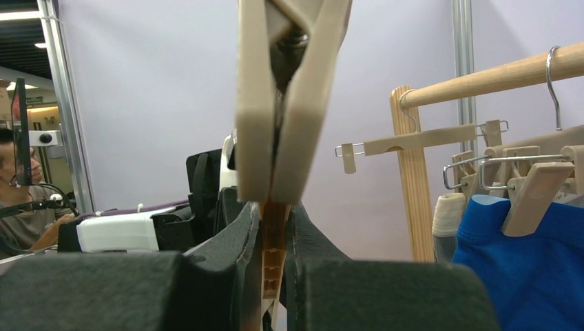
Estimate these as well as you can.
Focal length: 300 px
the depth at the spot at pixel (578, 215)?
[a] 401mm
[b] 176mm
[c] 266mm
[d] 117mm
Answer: b
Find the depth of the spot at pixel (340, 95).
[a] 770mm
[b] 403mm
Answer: a
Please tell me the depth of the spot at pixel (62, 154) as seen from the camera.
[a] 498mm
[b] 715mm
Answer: b
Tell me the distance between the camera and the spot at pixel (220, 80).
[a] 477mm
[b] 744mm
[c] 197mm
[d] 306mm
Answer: b
